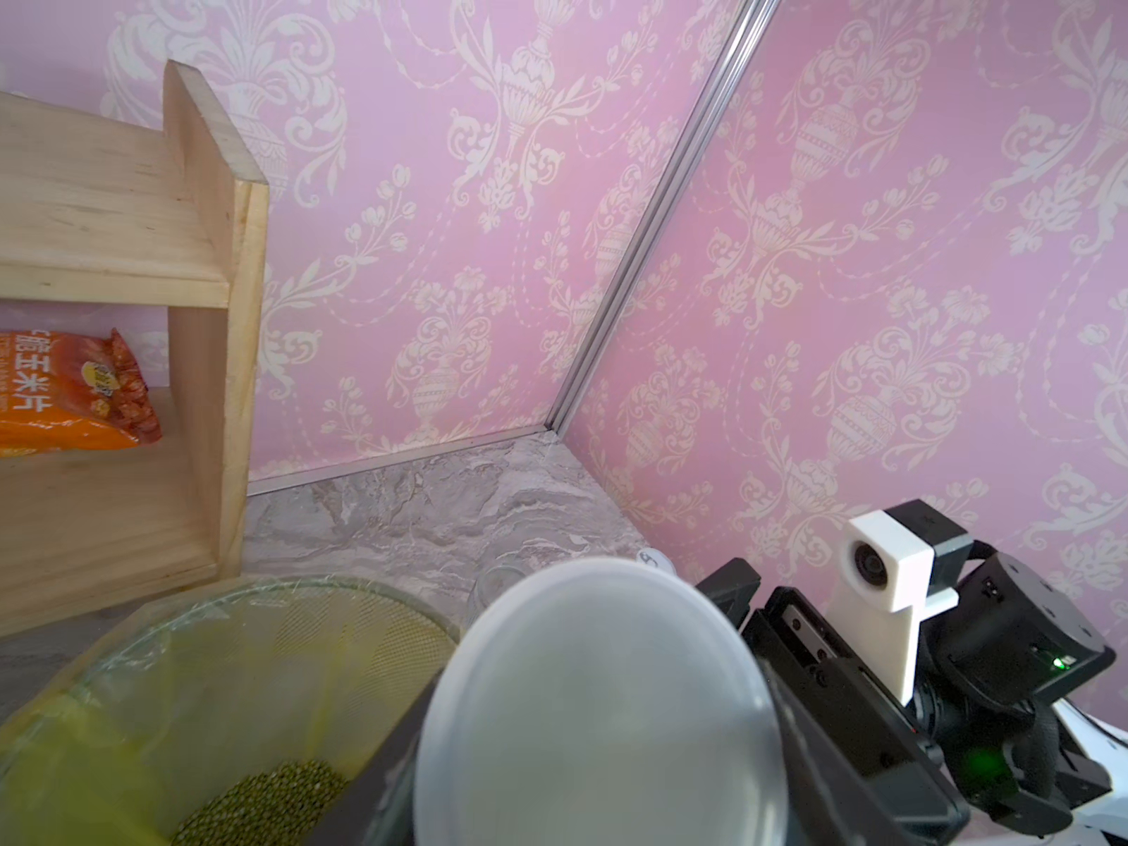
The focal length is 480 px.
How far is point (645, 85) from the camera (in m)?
0.684
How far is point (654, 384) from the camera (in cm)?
92.4
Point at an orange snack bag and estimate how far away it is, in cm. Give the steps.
Location: (89, 389)
Endpoints: (46, 330), (46, 450)
Span in pixels = 450 - 330 = 120 px
Physical span ~ 9.2 cm
Depth = focal length * physical span / span in pixels = 480 * 9.2 / 120 = 36.8 cm
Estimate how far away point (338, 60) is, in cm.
44.2
